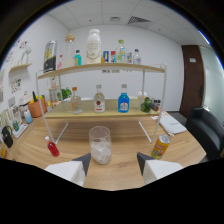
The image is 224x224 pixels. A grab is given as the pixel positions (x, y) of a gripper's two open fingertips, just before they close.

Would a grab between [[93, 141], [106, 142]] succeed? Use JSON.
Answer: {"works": false, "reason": "too_narrow"}

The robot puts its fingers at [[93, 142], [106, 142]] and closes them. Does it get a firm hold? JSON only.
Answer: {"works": false, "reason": "too_narrow"}

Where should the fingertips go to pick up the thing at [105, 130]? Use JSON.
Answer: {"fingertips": [[86, 141], [113, 138]]}

